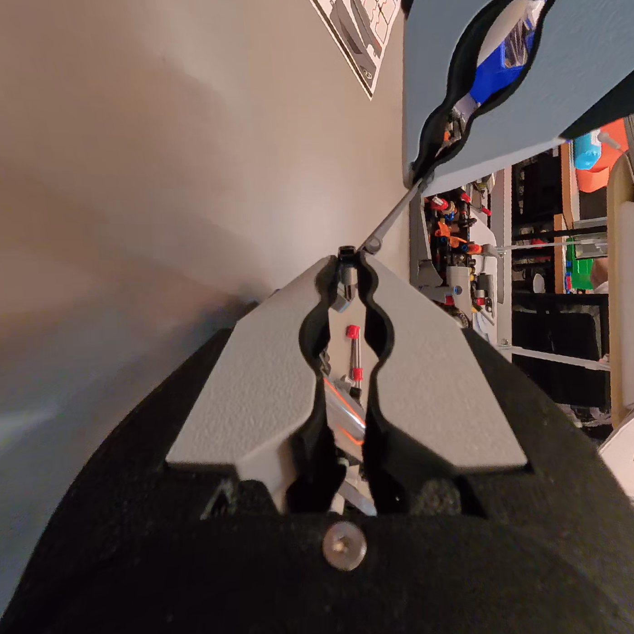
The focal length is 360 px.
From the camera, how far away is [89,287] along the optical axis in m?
0.130

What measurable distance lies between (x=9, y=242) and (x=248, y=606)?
119 mm

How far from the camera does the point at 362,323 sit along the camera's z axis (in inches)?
10.22

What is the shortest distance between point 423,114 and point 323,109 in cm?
12.6

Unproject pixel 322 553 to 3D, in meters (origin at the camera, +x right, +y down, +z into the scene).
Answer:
(0.001, 0.031, 0.051)

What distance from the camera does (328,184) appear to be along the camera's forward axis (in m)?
0.227

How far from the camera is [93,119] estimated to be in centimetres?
12.8

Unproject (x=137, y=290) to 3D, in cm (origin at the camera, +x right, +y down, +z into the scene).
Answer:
(-6.5, -1.1, 14.2)

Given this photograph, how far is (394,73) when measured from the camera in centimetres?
29.1

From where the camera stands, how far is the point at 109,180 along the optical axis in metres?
0.133

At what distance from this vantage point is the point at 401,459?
0.072m

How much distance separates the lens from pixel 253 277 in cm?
18.3

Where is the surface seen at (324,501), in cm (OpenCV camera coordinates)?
(0.6, 9.8, 20.4)

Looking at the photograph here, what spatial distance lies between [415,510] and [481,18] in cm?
11.9

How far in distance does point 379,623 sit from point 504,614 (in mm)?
15

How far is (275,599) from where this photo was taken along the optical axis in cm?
4.8
